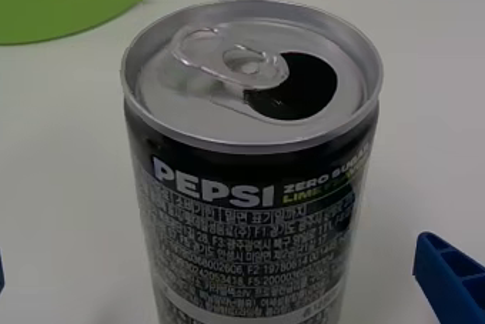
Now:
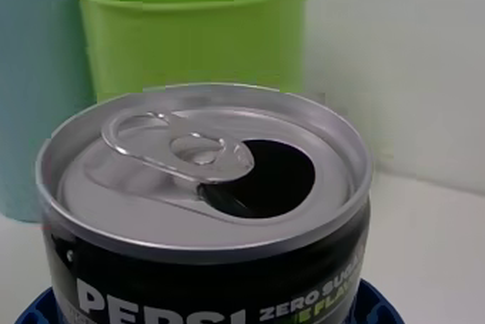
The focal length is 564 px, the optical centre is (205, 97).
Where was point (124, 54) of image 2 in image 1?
out of view
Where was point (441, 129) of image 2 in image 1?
out of view
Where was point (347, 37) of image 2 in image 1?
out of view
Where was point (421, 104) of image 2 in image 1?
out of view
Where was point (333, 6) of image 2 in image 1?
out of view
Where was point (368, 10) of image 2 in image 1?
out of view
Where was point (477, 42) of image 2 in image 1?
out of view
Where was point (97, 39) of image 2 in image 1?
out of view
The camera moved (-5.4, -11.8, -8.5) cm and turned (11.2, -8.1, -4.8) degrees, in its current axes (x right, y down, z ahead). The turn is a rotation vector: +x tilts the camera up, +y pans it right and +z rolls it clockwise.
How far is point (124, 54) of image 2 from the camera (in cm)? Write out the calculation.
Same point in image 1: out of view, so can't triangulate
Depth by eye ≈ 34.4 cm
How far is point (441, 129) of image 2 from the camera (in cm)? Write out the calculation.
Same point in image 1: out of view, so can't triangulate
Depth by eye ≈ 50.5 cm
